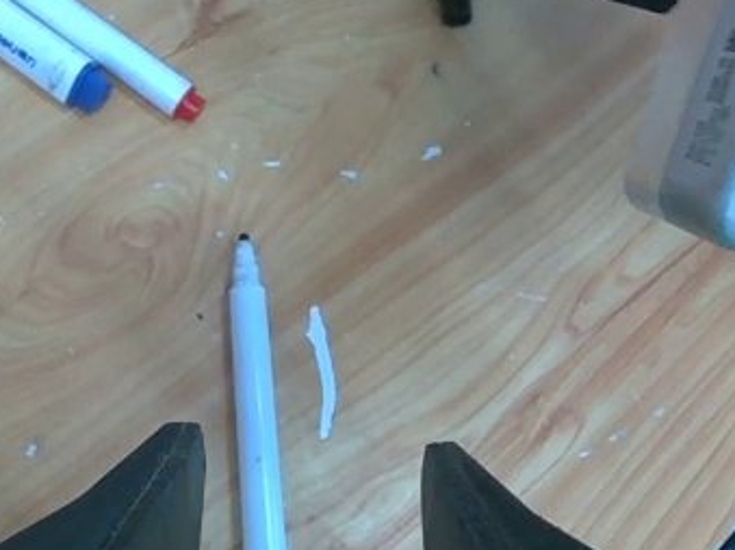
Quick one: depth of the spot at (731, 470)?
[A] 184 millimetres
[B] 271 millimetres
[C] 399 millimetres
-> [B]
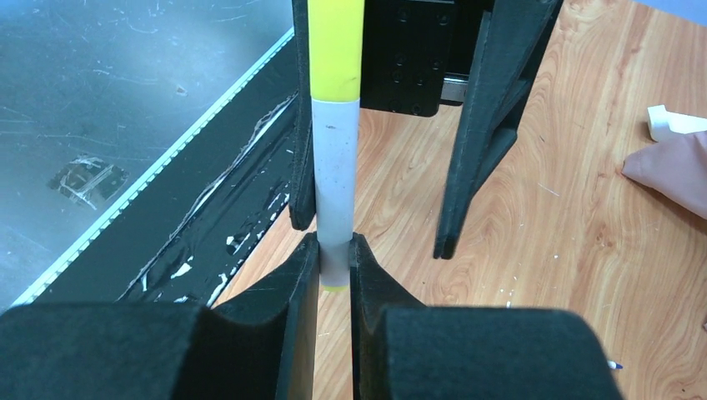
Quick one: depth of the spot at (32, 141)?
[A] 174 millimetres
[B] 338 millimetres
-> [B]
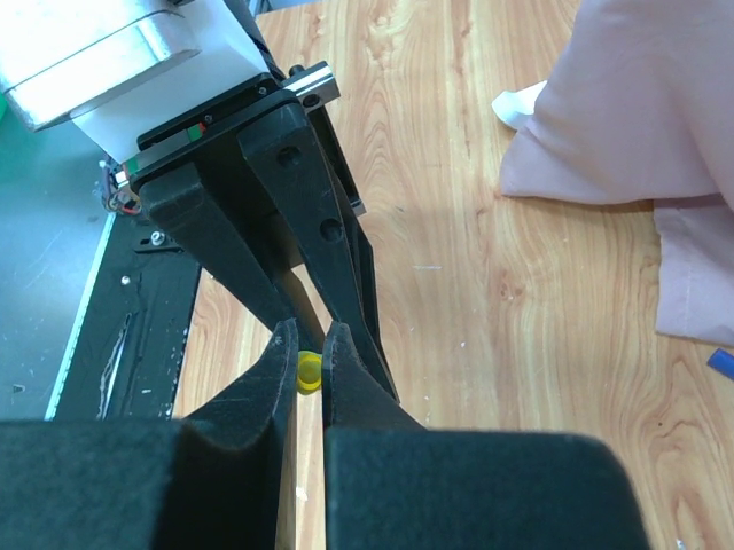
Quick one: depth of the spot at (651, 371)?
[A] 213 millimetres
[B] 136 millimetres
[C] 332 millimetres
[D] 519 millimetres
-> [C]
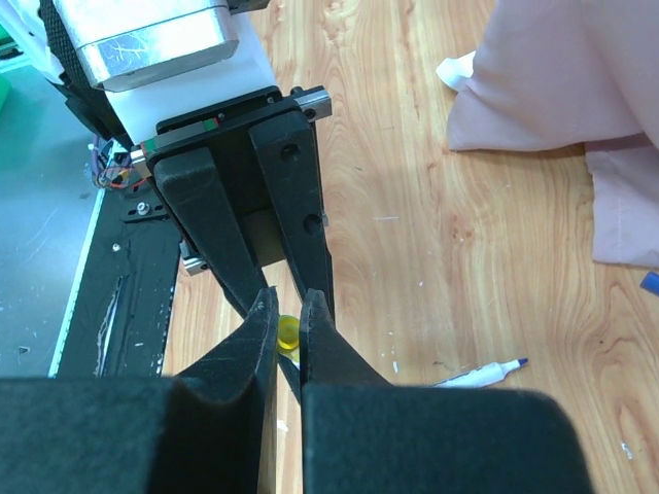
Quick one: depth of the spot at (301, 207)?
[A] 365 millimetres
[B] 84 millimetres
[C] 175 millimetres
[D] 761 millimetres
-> [C]
